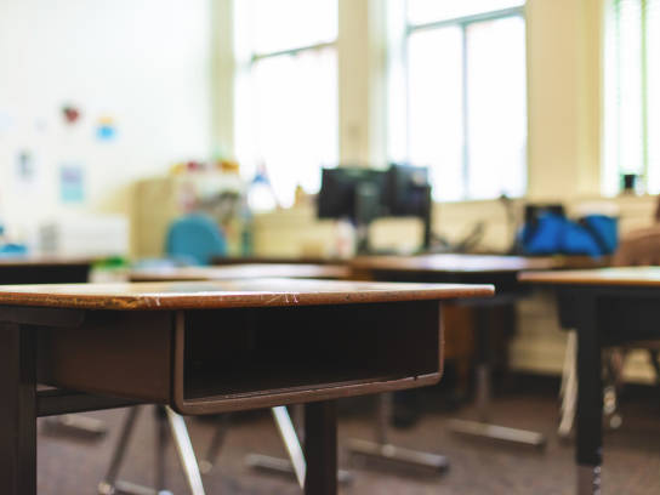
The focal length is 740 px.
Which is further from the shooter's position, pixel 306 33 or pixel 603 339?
pixel 306 33

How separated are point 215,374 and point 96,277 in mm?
3596

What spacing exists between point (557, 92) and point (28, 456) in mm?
3927

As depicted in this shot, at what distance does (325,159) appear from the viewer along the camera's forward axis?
5.73 m

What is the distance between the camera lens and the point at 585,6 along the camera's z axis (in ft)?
14.2

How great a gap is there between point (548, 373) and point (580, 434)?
2.66 meters

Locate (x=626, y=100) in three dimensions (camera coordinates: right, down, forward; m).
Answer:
(1.69, -0.84, 4.27)

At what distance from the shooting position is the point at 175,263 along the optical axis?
454 centimetres

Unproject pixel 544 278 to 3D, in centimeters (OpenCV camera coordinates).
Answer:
(51, 7, 177)

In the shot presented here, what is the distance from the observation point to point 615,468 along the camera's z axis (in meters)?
2.66

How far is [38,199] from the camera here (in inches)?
202

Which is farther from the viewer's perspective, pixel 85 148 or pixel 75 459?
pixel 85 148

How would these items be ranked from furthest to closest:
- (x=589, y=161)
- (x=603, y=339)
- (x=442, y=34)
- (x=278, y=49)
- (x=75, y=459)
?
(x=278, y=49), (x=442, y=34), (x=589, y=161), (x=75, y=459), (x=603, y=339)

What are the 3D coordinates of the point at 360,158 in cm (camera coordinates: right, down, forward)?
(22, -64, 535)

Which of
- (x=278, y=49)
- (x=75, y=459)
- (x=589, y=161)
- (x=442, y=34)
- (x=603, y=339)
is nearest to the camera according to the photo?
(x=603, y=339)

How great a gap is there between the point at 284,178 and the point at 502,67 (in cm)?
202

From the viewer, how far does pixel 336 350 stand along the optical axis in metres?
1.34

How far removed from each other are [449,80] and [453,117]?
25cm

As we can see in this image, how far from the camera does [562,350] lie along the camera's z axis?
4.26m

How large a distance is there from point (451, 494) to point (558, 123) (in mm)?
2657

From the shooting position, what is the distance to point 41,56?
203 inches

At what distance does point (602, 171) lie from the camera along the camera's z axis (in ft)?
14.0

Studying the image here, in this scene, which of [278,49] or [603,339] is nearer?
[603,339]
